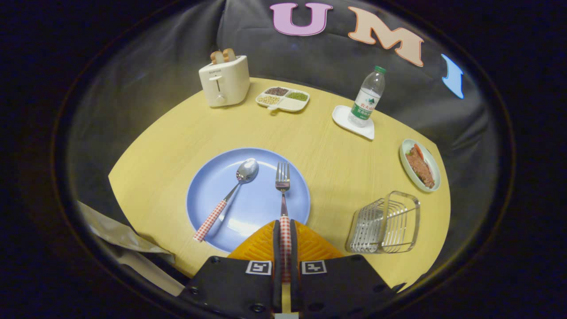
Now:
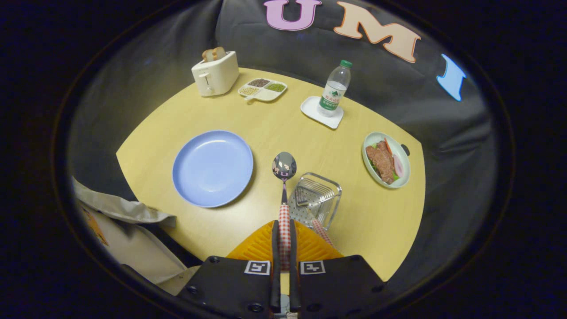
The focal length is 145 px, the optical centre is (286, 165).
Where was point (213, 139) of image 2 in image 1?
[242, 158]
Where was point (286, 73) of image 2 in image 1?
[299, 82]
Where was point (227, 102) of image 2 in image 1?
[244, 113]
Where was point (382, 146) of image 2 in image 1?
[415, 153]
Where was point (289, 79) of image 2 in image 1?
[306, 88]
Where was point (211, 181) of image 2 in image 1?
[249, 215]
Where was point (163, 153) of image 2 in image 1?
[169, 177]
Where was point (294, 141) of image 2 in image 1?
[338, 155]
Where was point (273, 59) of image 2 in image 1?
[284, 67]
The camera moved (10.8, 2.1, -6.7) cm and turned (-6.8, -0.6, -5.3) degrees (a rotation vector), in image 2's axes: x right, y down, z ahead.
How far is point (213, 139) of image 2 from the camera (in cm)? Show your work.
Match in image 1: (242, 158)
Lens distortion: too large to triangulate
Estimated depth ~ 34.8 cm
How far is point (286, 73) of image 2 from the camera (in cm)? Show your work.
Match in image 1: (299, 82)
Lens distortion: too large to triangulate
Estimated depth ~ 58.1 cm
